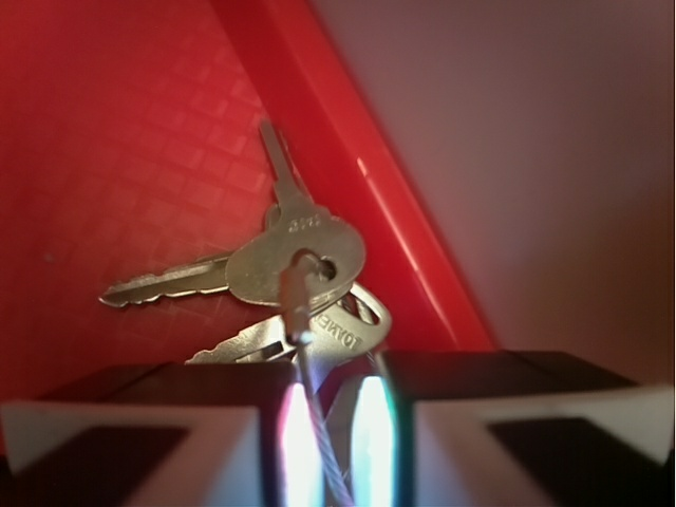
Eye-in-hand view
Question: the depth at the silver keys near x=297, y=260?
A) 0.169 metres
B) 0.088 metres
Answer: B

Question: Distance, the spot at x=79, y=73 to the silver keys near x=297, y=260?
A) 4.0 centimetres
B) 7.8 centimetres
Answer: B

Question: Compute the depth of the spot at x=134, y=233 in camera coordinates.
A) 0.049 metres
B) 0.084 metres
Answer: B

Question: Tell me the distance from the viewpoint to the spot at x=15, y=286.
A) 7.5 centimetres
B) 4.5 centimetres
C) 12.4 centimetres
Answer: A

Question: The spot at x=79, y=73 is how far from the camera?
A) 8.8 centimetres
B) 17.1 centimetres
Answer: A

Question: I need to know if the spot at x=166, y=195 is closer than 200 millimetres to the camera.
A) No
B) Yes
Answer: B

